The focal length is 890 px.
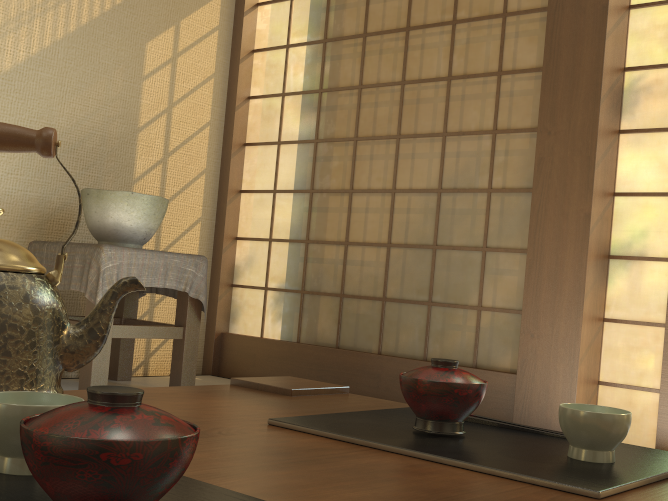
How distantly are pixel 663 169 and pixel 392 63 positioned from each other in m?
1.38

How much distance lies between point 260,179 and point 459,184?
48.7 inches

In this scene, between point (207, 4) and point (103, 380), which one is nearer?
point (103, 380)

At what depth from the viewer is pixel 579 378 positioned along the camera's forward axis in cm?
331

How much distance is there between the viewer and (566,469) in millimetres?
828

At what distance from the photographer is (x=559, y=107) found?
11.3ft

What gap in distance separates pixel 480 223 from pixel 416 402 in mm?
2853

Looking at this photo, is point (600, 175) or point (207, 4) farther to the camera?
point (207, 4)

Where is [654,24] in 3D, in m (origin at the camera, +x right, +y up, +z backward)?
(1.25, 0.88, -3.44)

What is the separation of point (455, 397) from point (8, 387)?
448 mm

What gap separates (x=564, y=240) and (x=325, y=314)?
1331mm

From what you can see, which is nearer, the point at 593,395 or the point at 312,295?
the point at 593,395

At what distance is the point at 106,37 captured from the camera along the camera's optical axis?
4178mm

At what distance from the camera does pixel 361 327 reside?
4.12 metres

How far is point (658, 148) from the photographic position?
11.1ft

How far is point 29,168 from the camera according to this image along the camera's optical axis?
12.8 ft

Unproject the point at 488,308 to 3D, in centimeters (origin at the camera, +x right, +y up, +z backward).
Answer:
(65, -24, -368)

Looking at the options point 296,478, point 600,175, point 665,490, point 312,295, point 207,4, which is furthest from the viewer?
point 207,4

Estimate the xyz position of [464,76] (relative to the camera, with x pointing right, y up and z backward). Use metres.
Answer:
(0.57, 0.76, -3.87)

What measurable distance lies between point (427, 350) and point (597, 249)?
89 cm

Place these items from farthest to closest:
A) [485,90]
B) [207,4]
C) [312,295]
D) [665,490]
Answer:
[207,4], [312,295], [485,90], [665,490]

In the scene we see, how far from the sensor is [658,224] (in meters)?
3.35

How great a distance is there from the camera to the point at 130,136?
430 centimetres
